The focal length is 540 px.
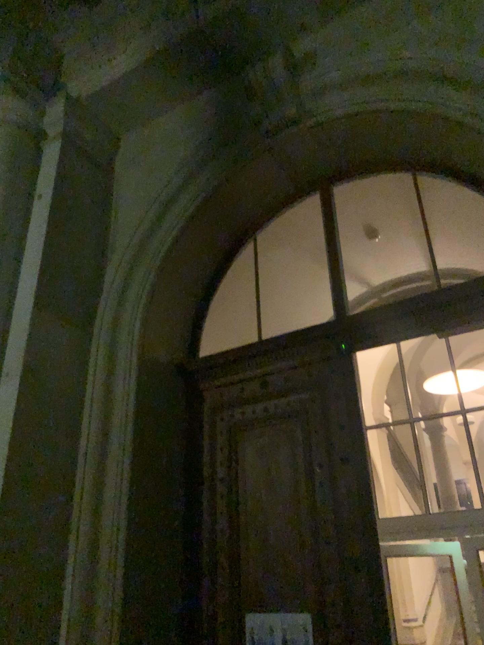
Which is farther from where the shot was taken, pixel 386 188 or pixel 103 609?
pixel 386 188

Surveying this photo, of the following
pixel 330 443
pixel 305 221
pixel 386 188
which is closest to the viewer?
pixel 330 443

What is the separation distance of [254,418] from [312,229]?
1874mm

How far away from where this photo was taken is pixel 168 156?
13.7 ft

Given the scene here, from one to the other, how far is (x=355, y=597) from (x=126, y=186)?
129 inches

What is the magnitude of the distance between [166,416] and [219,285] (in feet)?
4.44

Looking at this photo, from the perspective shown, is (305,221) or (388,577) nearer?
(388,577)

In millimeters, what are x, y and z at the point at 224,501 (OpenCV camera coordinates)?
(-108, 1207, 3516)

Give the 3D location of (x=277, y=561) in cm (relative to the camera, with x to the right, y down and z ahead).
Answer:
(21, 145, 318)

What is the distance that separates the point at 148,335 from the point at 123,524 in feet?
4.12

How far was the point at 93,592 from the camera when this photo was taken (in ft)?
9.73

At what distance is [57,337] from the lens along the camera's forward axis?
3582 millimetres

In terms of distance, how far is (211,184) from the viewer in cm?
390

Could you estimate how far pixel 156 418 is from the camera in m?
3.66

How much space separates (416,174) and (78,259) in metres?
2.46

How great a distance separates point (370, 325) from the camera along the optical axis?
10.8 ft

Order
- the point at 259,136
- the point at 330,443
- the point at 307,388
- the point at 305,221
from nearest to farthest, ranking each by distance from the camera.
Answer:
1. the point at 330,443
2. the point at 307,388
3. the point at 259,136
4. the point at 305,221

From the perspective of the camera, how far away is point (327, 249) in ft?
12.4

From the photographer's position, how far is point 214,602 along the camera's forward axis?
3256 mm

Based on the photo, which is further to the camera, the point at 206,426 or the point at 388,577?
the point at 206,426

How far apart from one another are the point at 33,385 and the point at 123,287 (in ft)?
3.16

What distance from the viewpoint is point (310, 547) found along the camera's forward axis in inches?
122

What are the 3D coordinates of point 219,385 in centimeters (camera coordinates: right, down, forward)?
(-15, 49, 384)
